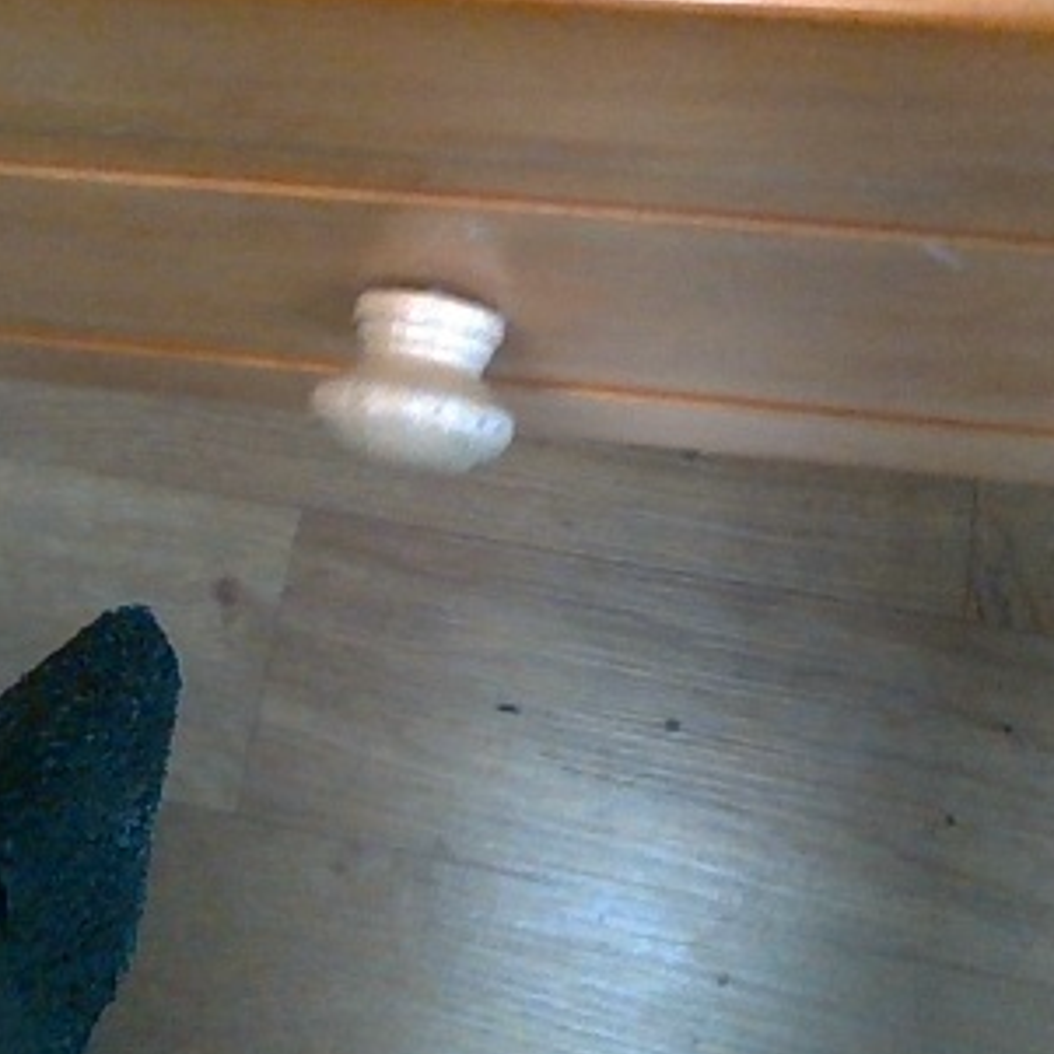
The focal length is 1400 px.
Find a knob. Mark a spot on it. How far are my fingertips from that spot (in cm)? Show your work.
Where the fingertips would meet: at (692, 656), depth ≈ 10.0 cm
Knob: at (411, 383), depth ≈ 16.6 cm
Forward = object depth - fingertip depth = 16.6 - 10.0 = 6.6 cm
Right of the fingertips ≈ -2.8 cm
Down from the fingertips ≈ -1.8 cm
Total distance = √(forward² + right² + down²) = √(6.6² + (-2.8)² + (-1.8)²) = 7.4 cm
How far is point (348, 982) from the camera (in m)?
0.465
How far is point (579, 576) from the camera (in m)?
0.500
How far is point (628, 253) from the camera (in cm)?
15.0
